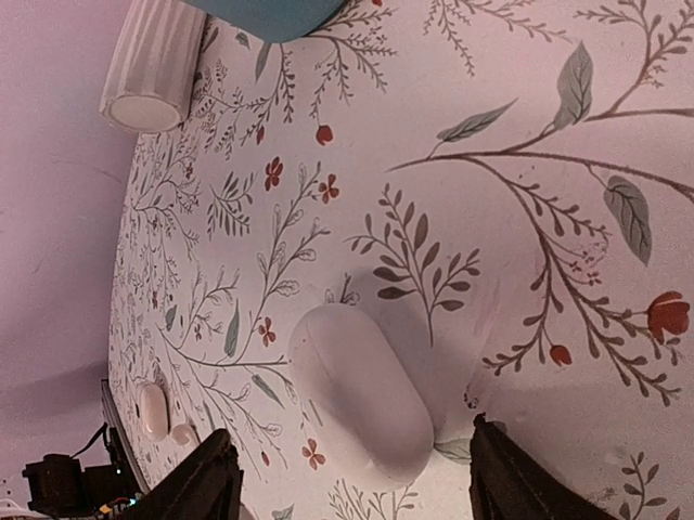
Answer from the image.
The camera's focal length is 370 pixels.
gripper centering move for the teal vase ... 37mm left; 127mm up
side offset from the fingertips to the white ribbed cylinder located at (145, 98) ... 164mm left
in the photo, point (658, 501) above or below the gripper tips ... below
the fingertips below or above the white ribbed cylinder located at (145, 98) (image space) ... below
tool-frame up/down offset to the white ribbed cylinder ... 98mm up
